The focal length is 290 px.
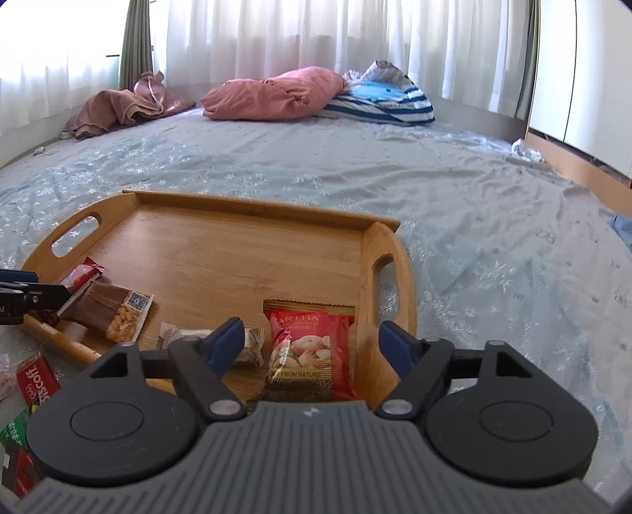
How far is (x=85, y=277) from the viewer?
0.21 meters

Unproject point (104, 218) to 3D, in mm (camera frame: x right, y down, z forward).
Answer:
(-258, -41, 296)

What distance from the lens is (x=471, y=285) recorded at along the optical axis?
261 millimetres

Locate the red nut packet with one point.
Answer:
[312,348]

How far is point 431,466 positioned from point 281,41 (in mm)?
1738

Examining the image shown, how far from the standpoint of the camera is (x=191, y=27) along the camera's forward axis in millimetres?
1239

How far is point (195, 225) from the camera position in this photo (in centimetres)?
32.0

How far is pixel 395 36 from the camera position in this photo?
3.912ft

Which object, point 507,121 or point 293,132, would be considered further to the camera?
point 507,121

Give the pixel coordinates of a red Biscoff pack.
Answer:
[38,382]

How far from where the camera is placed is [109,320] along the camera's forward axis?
0.18 metres

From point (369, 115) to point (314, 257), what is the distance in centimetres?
101.0

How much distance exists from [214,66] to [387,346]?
5.869 feet

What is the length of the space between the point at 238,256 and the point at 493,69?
5.585ft

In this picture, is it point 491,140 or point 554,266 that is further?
point 491,140

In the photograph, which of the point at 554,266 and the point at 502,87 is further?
the point at 502,87

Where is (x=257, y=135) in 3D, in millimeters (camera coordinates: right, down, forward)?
(-155, -327, 767)

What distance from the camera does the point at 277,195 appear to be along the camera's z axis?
408 mm

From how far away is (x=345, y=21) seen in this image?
1.19 m
